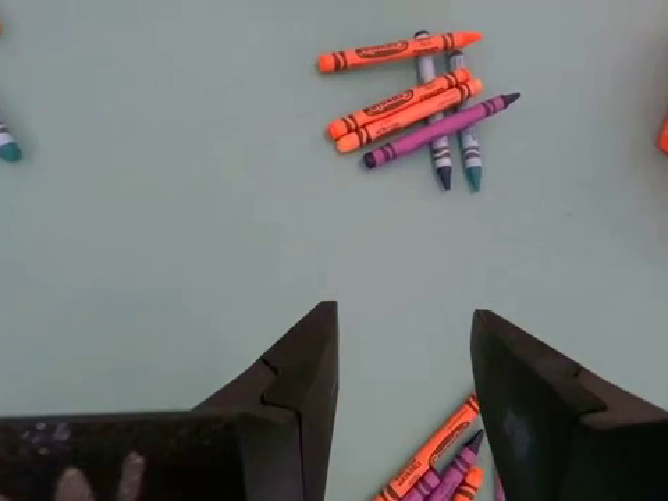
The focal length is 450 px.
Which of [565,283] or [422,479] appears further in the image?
[565,283]

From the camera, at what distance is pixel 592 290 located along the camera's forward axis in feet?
0.836

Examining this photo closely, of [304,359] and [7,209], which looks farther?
[7,209]

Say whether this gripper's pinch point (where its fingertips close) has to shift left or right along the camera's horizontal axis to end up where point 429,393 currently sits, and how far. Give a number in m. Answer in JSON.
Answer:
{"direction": "right", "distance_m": 0.031}

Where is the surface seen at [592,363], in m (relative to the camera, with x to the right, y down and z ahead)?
(0.149, 0.065, 0.247)

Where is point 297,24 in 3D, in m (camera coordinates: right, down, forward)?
(-0.019, -0.122, 0.244)

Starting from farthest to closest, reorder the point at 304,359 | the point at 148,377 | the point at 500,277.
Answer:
the point at 500,277 → the point at 148,377 → the point at 304,359

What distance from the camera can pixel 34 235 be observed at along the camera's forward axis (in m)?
0.203

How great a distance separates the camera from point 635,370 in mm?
252

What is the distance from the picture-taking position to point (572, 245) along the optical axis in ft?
0.842

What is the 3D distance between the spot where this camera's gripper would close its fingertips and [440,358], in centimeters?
13.2

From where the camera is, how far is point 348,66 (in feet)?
0.780

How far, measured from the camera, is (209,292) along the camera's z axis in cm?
21.3

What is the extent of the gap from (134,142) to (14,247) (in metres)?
0.067

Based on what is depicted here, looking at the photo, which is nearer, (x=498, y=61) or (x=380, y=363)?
(x=380, y=363)

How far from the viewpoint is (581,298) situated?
25.2 centimetres

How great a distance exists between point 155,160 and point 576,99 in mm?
250

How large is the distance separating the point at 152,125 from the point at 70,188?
46 millimetres

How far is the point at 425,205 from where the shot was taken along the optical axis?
0.794ft

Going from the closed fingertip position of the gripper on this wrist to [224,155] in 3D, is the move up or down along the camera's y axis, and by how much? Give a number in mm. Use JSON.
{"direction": "up", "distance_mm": 66}

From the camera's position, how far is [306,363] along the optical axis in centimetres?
7.4

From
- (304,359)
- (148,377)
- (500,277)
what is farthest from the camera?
(500,277)

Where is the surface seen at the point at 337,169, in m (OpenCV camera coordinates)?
(0.002, -0.042, 0.235)

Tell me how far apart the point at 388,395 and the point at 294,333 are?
0.150m

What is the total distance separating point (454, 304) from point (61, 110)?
8.31 inches

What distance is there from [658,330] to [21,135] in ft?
1.168

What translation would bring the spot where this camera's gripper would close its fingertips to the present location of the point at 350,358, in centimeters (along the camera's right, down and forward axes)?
(-1.0, 3.4, 11.3)
